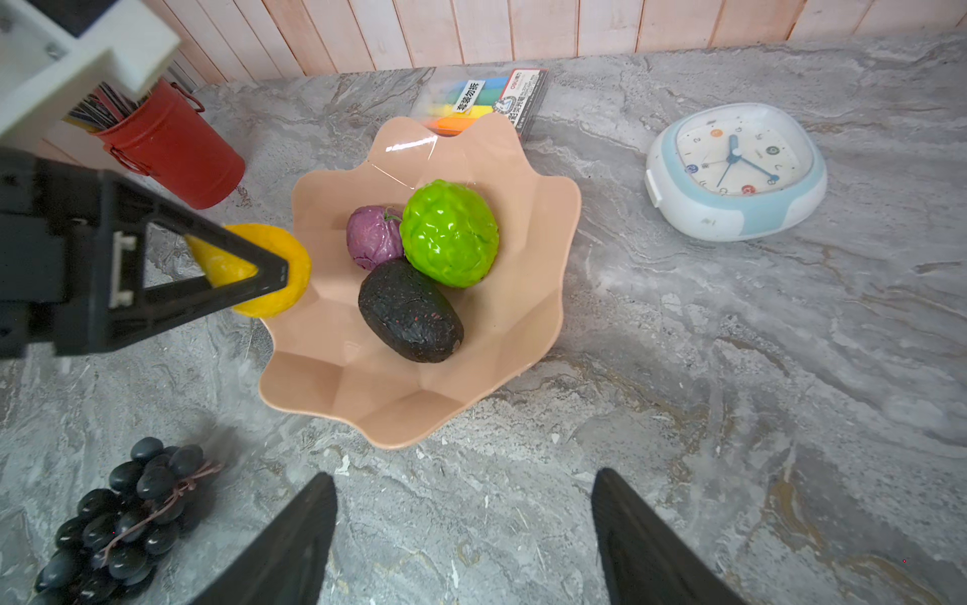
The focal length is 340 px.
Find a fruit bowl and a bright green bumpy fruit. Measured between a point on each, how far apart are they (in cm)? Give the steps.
Fruit bowl: at (334, 374), depth ≈ 24.5 cm
Bright green bumpy fruit: at (448, 228), depth ≈ 22.8 cm
Offset across the image ≈ 12.7 cm
Depth offset = 24.5 − 22.8 = 1.7 cm
Distance = √(offset across the image² + depth offset²) = √(12.7² + 1.7²) = 12.8 cm
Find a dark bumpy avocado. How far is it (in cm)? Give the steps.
Position in the image: (411, 316)
Edges: (371, 272), (449, 355)
Apparent size = √((449 − 371)² + (355 − 272)²) = 114 px
Real size ≈ 8.1 cm
Distance = focal length × real size ÷ apparent size = 340 × 8.1 ÷ 114 = 24.2 cm
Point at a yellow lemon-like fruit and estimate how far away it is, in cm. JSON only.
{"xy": [226, 269], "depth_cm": 17.5}
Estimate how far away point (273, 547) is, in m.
0.07
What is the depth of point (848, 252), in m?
0.22
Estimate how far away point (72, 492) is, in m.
0.31
